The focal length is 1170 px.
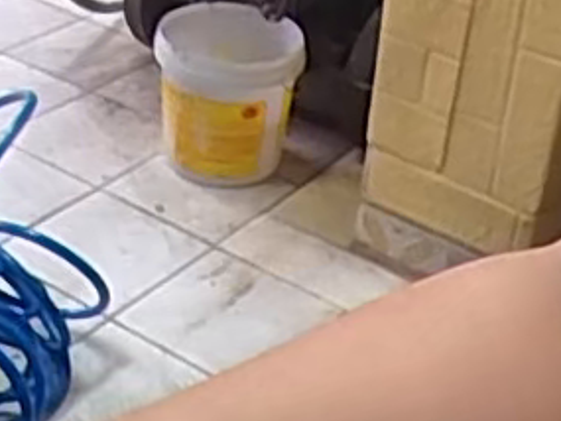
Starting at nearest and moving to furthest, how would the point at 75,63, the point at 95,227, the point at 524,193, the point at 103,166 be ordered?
the point at 524,193
the point at 95,227
the point at 103,166
the point at 75,63

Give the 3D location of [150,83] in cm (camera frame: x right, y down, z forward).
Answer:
(-21.9, -21.4, 196.0)

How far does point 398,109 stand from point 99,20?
0.83 m

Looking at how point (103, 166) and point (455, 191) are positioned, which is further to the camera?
point (103, 166)

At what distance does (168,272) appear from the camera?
1489mm

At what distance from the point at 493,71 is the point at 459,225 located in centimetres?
20.9

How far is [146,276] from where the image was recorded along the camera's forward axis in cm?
146.7

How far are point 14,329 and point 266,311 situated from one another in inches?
13.17

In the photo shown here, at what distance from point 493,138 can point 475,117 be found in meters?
0.03

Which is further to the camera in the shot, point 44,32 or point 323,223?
point 44,32

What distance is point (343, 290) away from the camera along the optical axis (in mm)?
1503

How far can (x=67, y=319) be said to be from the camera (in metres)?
1.35

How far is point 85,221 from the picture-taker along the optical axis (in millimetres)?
1564

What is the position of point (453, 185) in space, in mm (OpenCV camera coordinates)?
(213, -30, 1442)

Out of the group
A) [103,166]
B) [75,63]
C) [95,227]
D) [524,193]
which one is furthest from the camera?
[75,63]

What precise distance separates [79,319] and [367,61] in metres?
0.52

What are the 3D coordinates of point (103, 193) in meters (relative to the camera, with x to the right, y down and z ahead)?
(-0.248, -0.023, 1.636)

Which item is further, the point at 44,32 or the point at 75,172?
the point at 44,32

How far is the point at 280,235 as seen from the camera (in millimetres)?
1599

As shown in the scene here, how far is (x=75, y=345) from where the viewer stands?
1338 millimetres

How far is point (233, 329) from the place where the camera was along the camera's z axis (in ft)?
4.60

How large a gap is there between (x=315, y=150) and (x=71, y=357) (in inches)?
24.71

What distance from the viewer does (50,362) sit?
4.183ft
